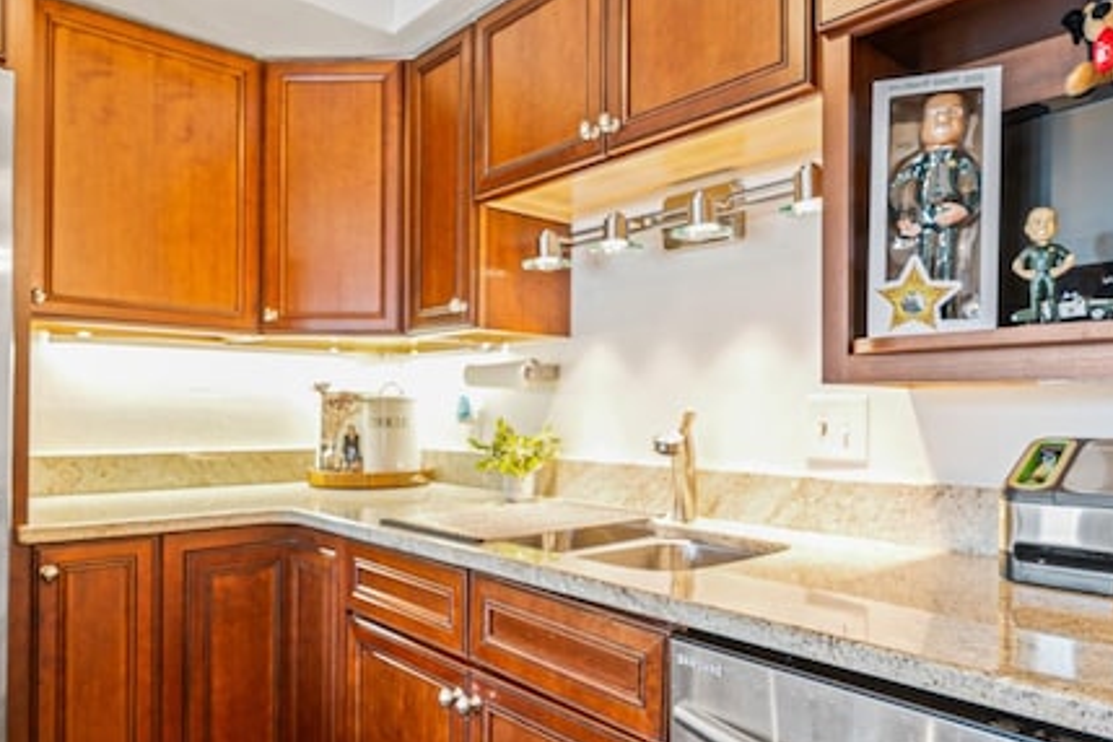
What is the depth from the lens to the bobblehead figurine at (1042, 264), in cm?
121.1
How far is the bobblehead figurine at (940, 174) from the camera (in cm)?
125.0
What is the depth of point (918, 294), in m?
1.264
